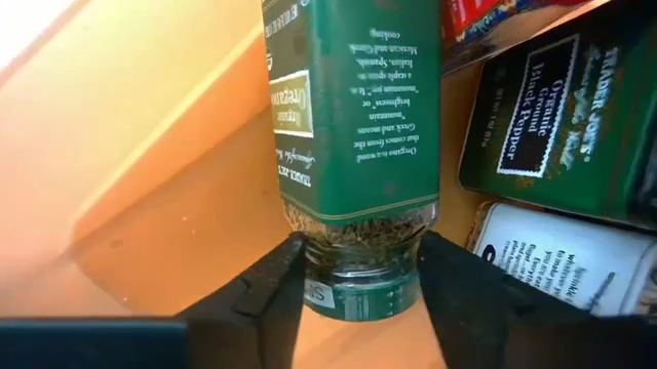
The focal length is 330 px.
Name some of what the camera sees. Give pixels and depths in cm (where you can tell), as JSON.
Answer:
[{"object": "white-labelled container", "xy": [555, 260], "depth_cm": 9.3}, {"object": "green label", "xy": [349, 122], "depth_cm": 8.0}, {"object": "cap", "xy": [363, 299], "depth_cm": 9.5}, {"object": "dark green pepper tin", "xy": [555, 113]}]

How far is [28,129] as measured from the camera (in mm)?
111

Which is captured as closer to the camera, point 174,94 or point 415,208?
point 415,208

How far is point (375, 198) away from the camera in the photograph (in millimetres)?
86

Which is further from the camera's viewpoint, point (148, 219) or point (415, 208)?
point (148, 219)

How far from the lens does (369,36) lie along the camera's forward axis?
0.077 metres

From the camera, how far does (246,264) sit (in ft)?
0.415

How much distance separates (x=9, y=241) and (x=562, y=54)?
0.619 ft

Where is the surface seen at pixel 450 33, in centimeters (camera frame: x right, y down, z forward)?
(3.1, -4.0, 8.6)

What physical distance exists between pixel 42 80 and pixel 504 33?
144mm

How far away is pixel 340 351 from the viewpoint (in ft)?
0.445

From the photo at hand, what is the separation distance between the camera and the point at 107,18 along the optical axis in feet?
0.358

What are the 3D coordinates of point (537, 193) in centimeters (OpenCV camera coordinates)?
(5.9, 0.2, 9.4)

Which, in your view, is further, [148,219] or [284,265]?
[148,219]

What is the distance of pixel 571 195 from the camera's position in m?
0.084

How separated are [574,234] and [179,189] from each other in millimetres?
126

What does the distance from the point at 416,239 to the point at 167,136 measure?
91 millimetres

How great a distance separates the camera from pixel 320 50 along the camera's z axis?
7.6 cm
